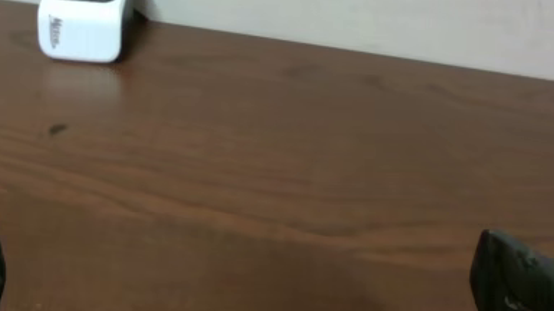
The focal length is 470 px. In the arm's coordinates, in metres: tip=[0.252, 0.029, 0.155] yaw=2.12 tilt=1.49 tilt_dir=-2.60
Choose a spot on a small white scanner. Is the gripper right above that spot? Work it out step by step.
Small white scanner: at (85, 5)
Spot straight below the gripper: below the picture
Offset right in the picture ≈ -0.151 m
Offset up in the picture ≈ 0.403 m
Picture right, in the arm's axes = (cos(yaw), sin(yaw)) = (cos(2.12), sin(2.12)) = (-0.522, 0.853)
Picture up, in the arm's axes = (-sin(yaw), cos(yaw)) = (-0.853, -0.522)
Move = offset right * picture right + offset up * picture up = -0.151 * (-0.522, 0.853) + 0.403 * (-0.853, -0.522) = (-0.265, -0.339) m
Goal = tip + move = (0.252, 0.029) + (-0.265, -0.339) = (-0.013, -0.310) m
Length of the move = sqrt((-0.265)^2 + (-0.339)^2) = 0.430 m
Lined up (within 0.02 m)? 0.430 >= 0.02, so no
